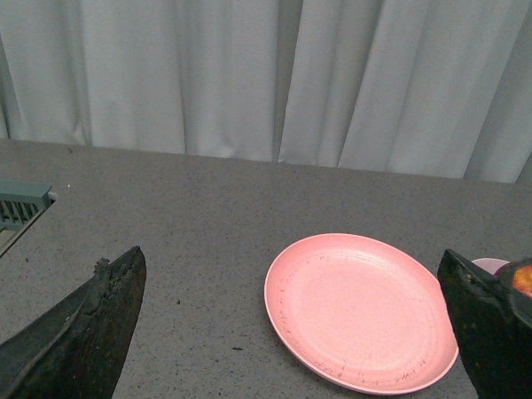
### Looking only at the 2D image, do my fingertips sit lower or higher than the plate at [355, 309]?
higher

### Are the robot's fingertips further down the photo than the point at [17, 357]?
no

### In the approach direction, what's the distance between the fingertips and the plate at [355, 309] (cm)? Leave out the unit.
22.5

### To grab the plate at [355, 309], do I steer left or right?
right

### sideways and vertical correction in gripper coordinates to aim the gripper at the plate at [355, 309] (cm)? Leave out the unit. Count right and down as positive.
(11.3, 27.0)

